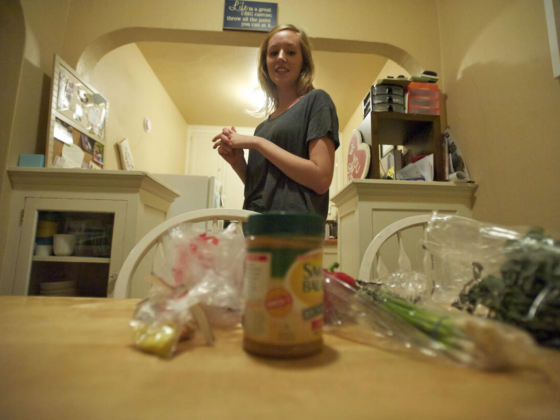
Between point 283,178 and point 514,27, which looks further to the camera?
point 514,27

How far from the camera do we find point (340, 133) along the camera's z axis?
402cm

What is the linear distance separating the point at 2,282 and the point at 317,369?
1475mm

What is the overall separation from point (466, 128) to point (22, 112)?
1.95m

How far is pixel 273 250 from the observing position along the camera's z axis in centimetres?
25

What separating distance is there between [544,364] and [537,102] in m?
1.03

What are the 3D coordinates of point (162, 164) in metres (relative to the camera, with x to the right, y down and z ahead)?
(-1.28, -0.50, 3.16)

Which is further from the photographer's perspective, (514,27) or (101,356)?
(514,27)

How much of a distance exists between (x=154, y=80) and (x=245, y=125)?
4.58ft

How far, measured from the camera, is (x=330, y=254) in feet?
9.34

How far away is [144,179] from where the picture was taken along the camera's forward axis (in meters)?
1.24

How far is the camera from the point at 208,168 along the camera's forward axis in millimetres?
4063

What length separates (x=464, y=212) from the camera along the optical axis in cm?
126

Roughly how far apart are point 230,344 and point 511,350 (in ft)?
0.79

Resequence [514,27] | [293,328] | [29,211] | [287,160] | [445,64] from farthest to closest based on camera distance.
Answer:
[445,64] → [29,211] → [514,27] → [287,160] → [293,328]

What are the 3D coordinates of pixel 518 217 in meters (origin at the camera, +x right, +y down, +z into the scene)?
(0.85, 0.03, 0.99)

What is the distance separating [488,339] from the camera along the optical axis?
0.22m

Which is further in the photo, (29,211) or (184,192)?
(184,192)

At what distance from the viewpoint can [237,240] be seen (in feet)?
1.13

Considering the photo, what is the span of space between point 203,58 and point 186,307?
281 centimetres

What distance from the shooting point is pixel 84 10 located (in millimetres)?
1561

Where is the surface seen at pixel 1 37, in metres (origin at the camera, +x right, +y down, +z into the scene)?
(-1.14, -0.71, 1.22)

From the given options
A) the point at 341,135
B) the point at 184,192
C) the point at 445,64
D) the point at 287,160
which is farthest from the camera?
the point at 341,135
